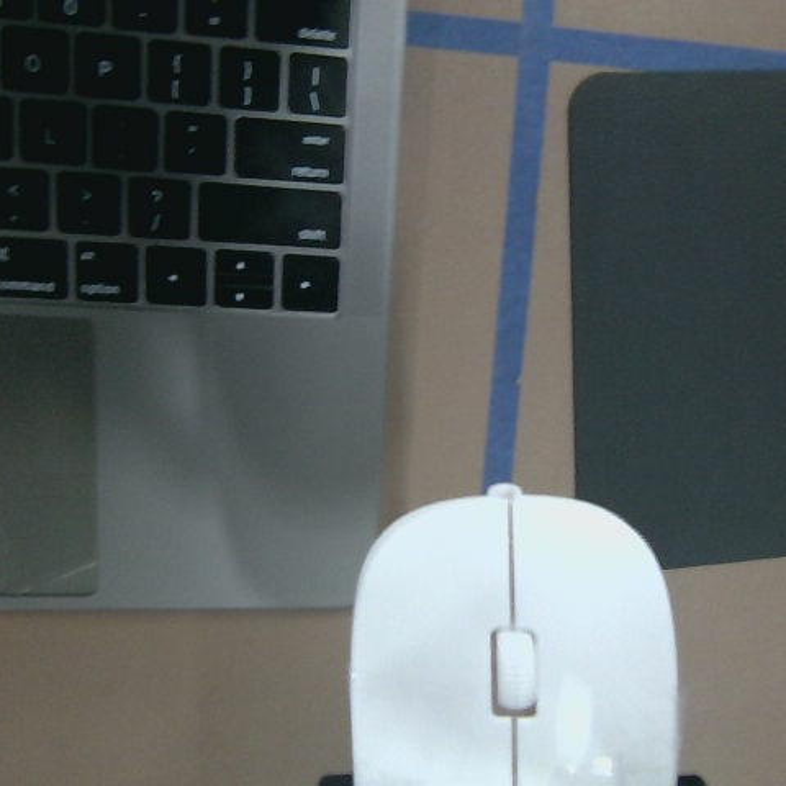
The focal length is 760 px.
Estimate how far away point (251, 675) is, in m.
0.26
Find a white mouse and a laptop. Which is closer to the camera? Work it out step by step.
White mouse: at (514, 654), depth: about 13.6 cm
Laptop: at (166, 172), depth: about 21.9 cm
Comparison: 13.6 < 21.9
Closer: white mouse
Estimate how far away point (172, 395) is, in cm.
23.0
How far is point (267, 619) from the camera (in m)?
0.25
